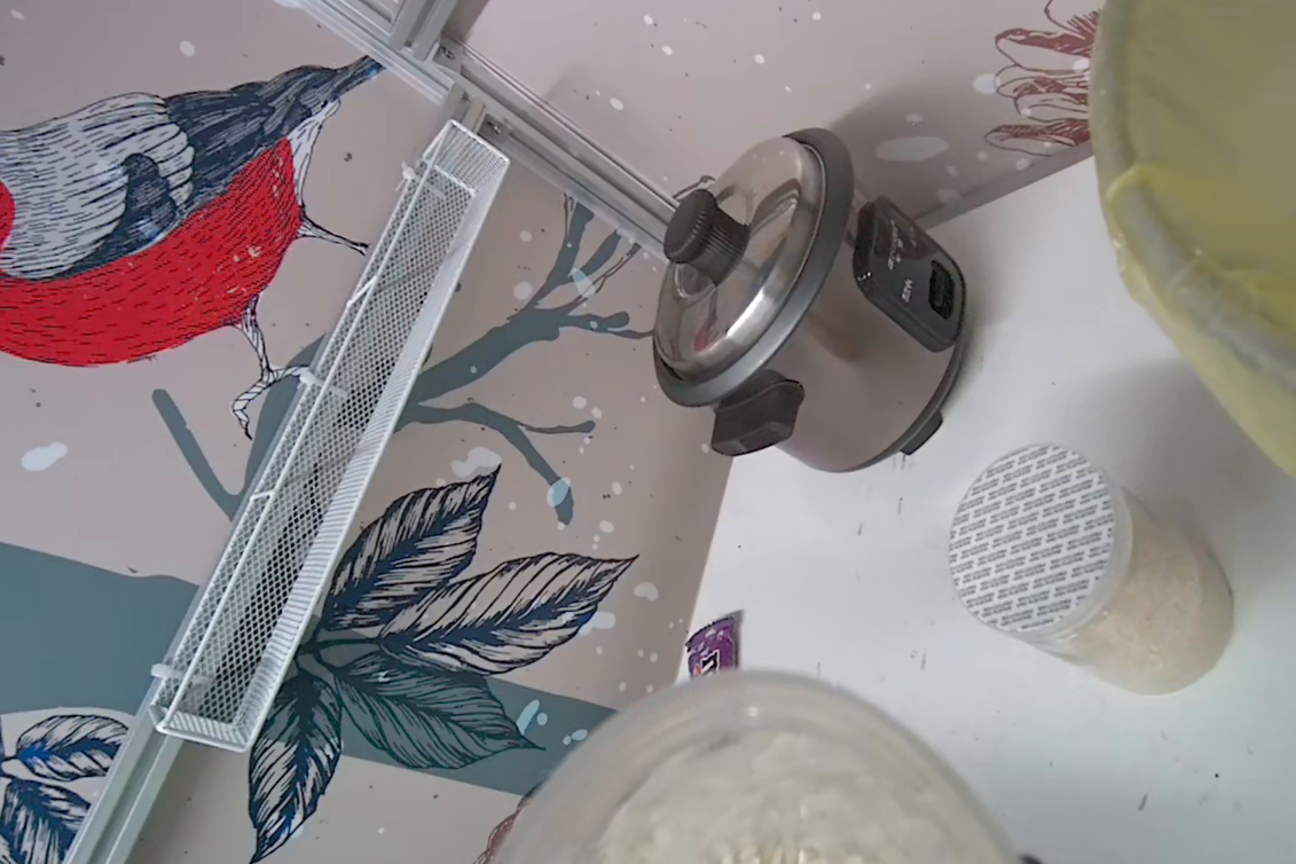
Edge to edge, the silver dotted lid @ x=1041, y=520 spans 7.8 cm.
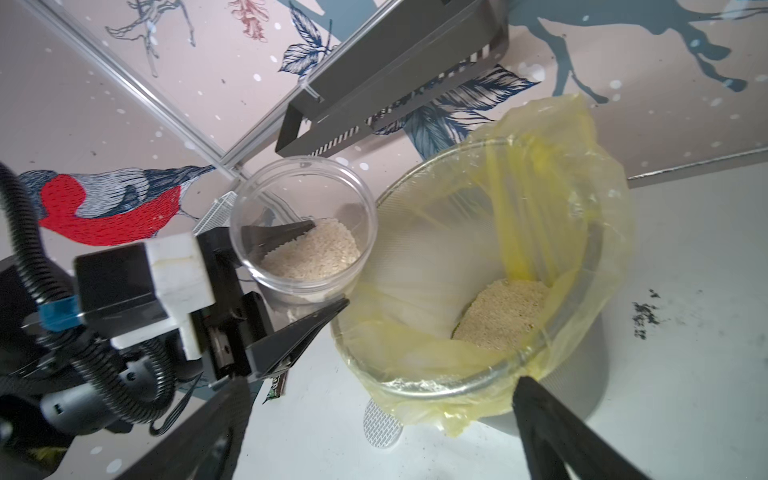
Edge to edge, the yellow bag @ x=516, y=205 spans 23.9 cm.
